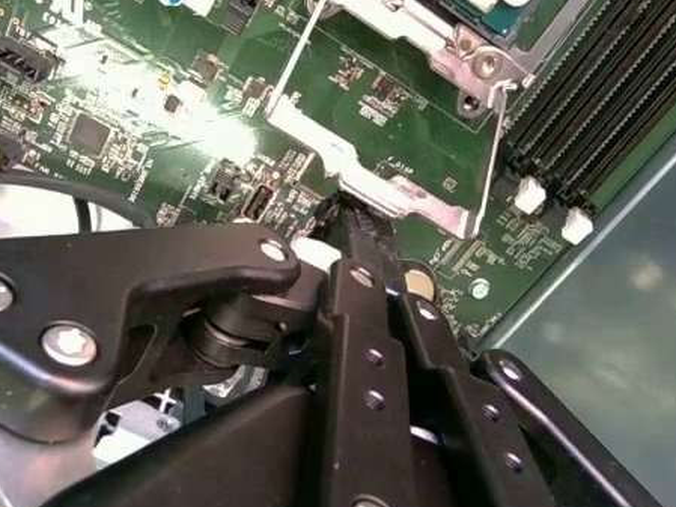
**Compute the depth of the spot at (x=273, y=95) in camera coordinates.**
18.9 centimetres.

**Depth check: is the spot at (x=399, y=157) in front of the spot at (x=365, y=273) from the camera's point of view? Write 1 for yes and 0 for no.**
0

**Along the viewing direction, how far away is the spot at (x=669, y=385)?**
20.7 centimetres.

